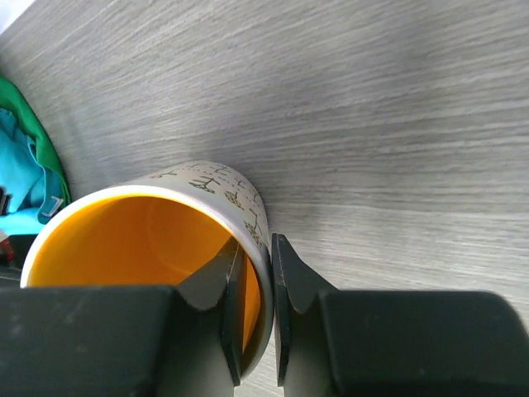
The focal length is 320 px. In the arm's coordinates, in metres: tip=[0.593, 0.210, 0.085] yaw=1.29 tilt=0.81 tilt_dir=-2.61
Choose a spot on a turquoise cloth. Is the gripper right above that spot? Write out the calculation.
Turquoise cloth: pixel (34, 185)
Where the gripper would land: (321, 201)
Offset right in the picture ≈ -0.381 m
Offset up in the picture ≈ -0.059 m, after correcting for the viewing angle (in raw pixels, the point is above the landing spot)
Picture right, in the arm's axes = (cos(yaw), sin(yaw)) = (cos(1.29), sin(1.29)) = (0.277, 0.961)
Picture up, in the arm's axes = (-sin(yaw), cos(yaw)) = (-0.961, 0.277)
Move = offset right × picture right + offset up × picture up = -0.381 × (0.277, 0.961) + (-0.059) × (-0.961, 0.277) = (-0.049, -0.382) m
New position = tip + move = (0.593, 0.210) + (-0.049, -0.382) = (0.544, -0.172) m
Length of the move = √((-0.049)² + (-0.382)²) = 0.385 m
Lined up (within 0.02 m)? 0.385 ≥ 0.02, so no
